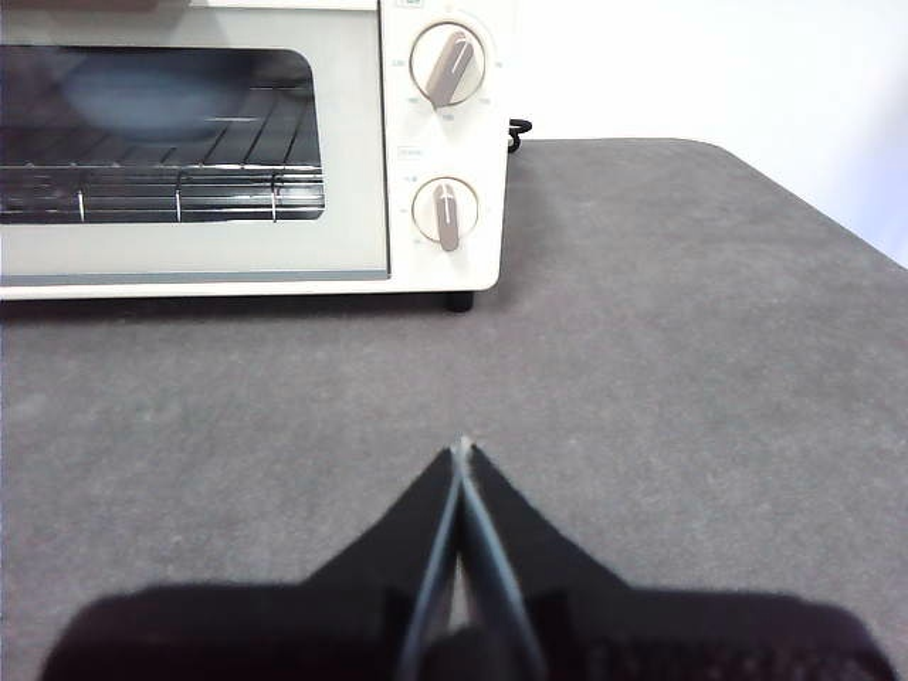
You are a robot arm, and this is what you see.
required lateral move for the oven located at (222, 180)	Left
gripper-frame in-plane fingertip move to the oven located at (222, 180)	126 mm to the left / 28 mm up
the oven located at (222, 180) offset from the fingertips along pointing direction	227 mm
